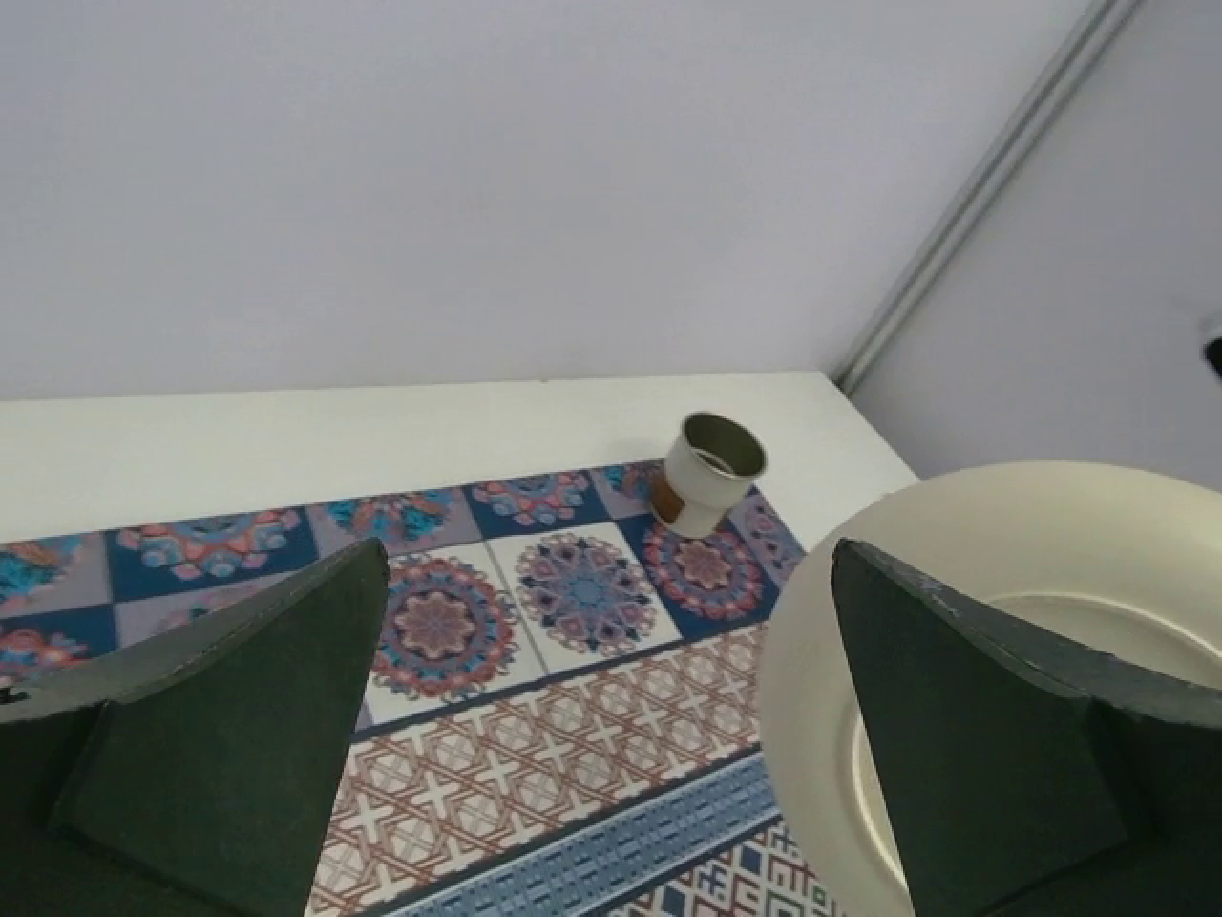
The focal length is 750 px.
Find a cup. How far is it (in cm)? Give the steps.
Location: (722, 476)
Opposite edges: (662, 522), (740, 425)
Span in the image = √((740 − 662)² + (522 − 425)²) = 124 px
Actual span ≈ 10.5 cm
Depth = focal length × actual span ÷ span in the image = 750 × 10.5 ÷ 124 = 63.5 cm
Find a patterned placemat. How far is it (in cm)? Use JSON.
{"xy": [554, 759], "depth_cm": 45.3}
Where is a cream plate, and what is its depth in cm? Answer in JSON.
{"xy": [1096, 553], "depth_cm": 21.7}
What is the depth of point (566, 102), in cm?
52.1
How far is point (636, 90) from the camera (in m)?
0.54
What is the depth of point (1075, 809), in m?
0.07
